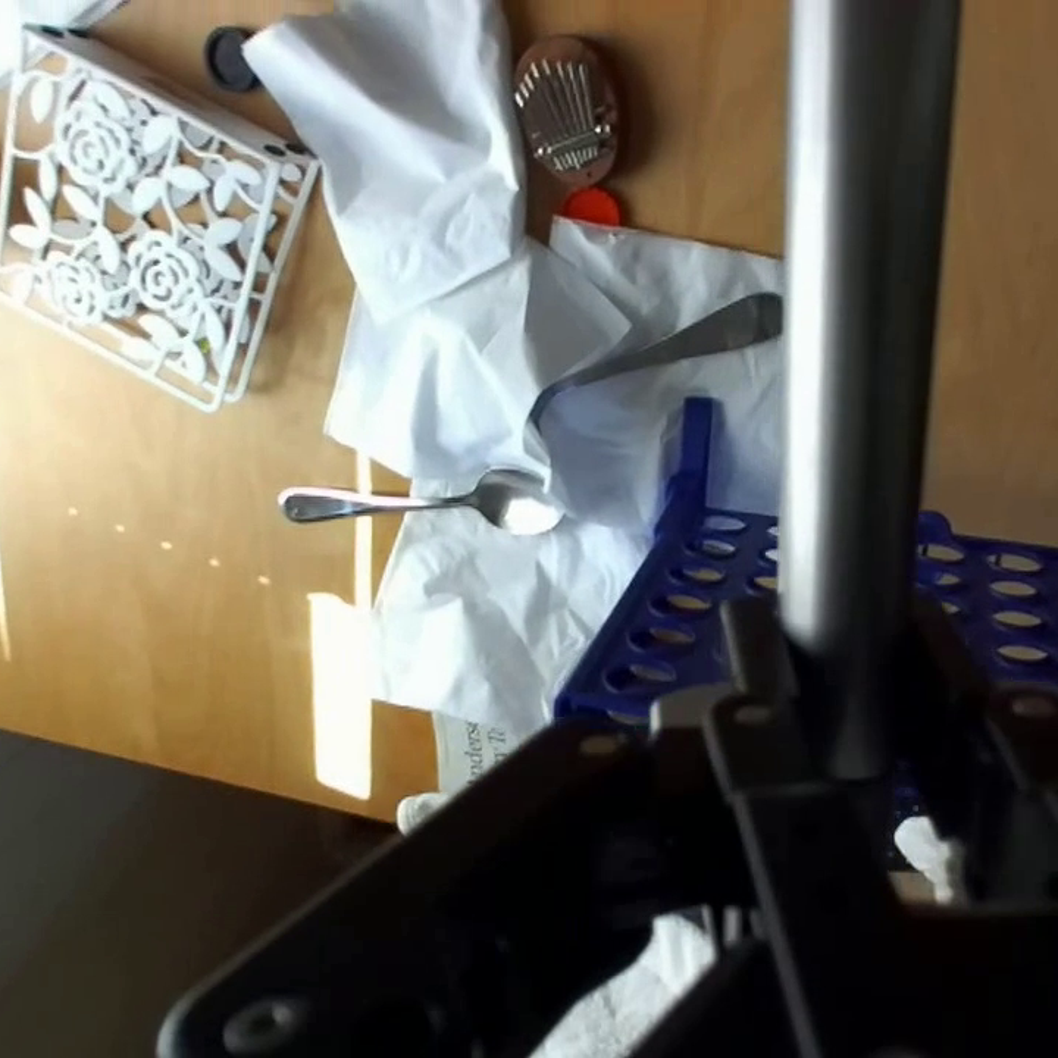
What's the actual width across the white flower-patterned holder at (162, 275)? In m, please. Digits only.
0.160
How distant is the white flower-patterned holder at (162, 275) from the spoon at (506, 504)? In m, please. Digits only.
0.227
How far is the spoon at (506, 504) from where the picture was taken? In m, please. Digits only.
0.620
